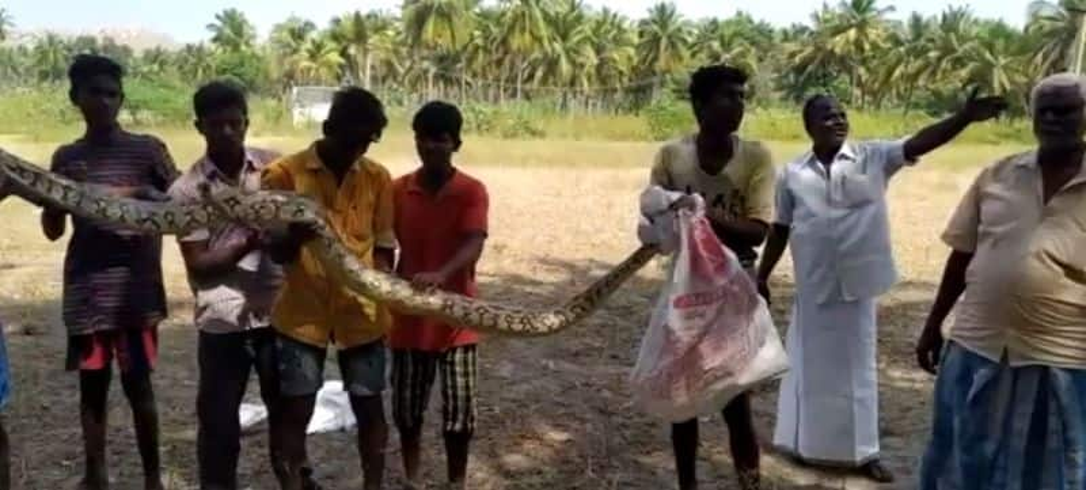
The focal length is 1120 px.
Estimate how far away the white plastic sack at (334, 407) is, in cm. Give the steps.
Edge pixels: (331, 380), (331, 431)
Physical size ~ 29.9 cm
Size in pixels = 431 - 380 = 51 px
Depth = focal length * physical size / size in pixels = 1120 * 29.9 / 51 = 656.6 cm
